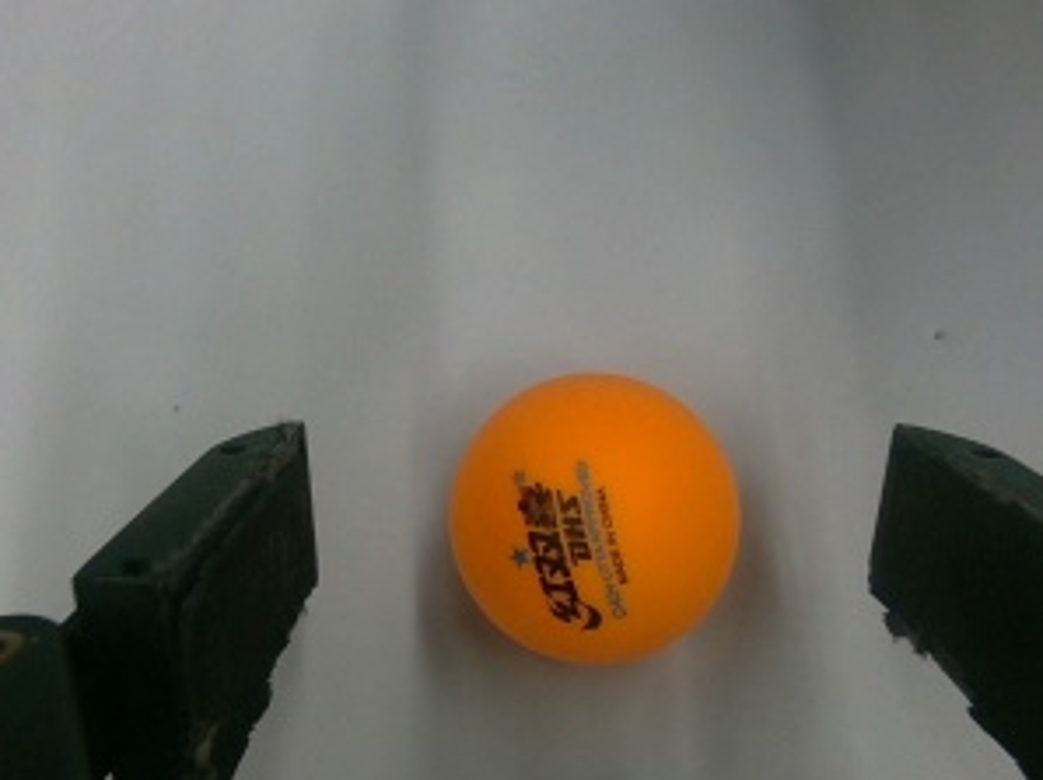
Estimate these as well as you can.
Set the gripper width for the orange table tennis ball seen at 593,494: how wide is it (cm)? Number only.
3.8
